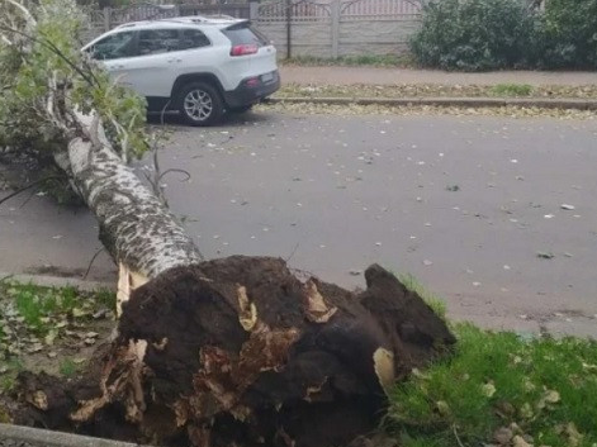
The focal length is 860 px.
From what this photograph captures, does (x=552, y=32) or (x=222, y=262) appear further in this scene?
(x=552, y=32)

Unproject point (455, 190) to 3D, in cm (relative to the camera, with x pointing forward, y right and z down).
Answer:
(929, 167, -35)

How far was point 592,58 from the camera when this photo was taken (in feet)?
63.5

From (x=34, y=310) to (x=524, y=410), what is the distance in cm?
321

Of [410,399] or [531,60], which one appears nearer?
[410,399]

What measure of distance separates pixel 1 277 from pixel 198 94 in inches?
321

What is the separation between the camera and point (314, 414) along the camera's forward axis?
4.09 meters

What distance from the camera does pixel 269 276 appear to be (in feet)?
14.0

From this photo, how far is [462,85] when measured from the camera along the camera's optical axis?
17.6 meters

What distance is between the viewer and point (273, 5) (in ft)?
78.3

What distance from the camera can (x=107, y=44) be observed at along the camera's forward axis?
14944 mm

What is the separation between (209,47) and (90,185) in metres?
7.25

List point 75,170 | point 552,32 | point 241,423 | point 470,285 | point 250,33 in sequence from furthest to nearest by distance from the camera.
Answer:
point 552,32
point 250,33
point 75,170
point 470,285
point 241,423

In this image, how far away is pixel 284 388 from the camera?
3993mm

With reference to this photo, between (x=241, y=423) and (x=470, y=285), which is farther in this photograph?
(x=470, y=285)

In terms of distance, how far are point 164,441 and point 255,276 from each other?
0.90 m

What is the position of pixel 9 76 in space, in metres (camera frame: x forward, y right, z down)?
(11.12, -3.76, -1.91)

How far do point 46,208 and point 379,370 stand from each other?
590cm

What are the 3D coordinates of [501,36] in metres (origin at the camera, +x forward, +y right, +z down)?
(20.33, 4.71, -4.36)

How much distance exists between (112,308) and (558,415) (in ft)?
10.0

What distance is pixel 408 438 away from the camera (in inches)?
153

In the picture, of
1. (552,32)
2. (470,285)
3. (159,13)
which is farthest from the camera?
(159,13)

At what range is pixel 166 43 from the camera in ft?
47.4
